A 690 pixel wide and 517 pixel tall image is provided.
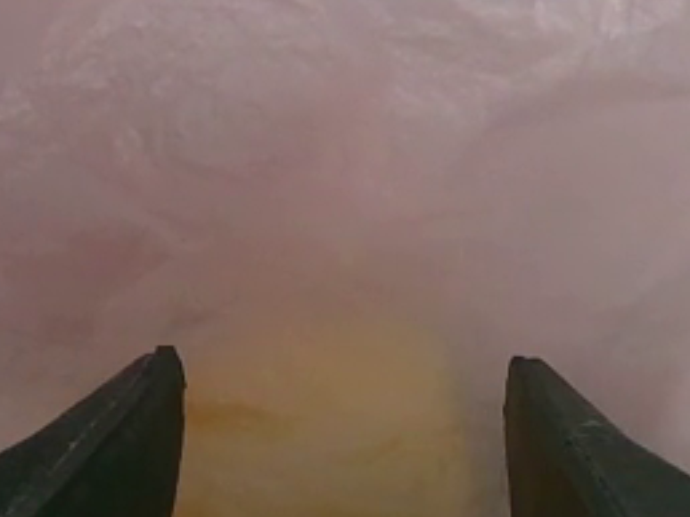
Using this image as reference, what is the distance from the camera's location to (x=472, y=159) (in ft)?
0.706

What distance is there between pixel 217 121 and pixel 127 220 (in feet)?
0.080

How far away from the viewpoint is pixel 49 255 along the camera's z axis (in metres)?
0.186

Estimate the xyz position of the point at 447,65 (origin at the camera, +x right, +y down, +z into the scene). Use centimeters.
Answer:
(2.1, -3.9, 21.0)

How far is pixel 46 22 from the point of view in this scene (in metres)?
0.178

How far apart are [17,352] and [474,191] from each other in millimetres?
95

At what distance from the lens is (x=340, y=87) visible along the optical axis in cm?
20.3

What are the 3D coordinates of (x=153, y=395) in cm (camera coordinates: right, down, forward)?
(-2.3, 1.7, 13.0)

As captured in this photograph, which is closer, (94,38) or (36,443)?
(36,443)

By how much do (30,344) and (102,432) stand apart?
0.082 metres

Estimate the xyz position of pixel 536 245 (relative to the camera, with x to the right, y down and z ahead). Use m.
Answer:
(0.040, -0.003, 0.220)

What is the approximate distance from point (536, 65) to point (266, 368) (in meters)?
0.083

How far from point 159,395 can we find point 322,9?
3.72 inches

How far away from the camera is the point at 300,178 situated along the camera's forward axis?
0.203 m

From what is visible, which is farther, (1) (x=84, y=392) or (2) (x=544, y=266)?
(2) (x=544, y=266)

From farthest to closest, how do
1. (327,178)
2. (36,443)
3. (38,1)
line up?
(327,178), (38,1), (36,443)

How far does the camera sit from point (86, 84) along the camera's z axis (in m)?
0.183

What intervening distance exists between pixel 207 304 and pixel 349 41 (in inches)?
2.24

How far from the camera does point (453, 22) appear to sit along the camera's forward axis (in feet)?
0.683

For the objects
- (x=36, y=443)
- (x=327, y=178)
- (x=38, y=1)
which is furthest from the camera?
(x=327, y=178)

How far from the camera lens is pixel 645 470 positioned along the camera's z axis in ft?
0.327

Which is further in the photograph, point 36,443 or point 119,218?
point 119,218

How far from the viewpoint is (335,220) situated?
0.207 meters
